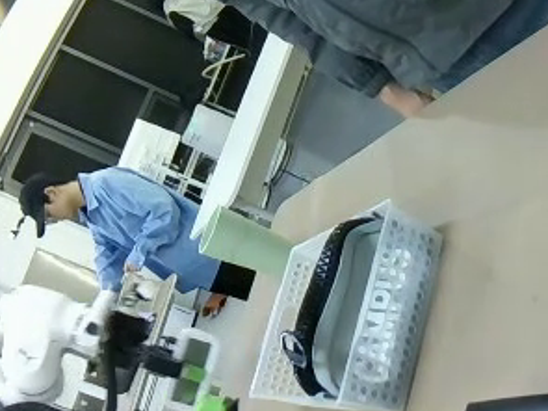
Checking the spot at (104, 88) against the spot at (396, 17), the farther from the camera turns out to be the spot at (104, 88).
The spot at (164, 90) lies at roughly 5887 millimetres from the camera.
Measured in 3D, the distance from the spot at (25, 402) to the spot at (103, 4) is 5277 millimetres.
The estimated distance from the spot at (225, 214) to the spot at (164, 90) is 4994 millimetres.
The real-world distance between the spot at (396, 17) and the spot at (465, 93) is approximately 122 millimetres.
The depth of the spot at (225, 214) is 1087 millimetres.
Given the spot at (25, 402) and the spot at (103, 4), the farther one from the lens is the spot at (103, 4).
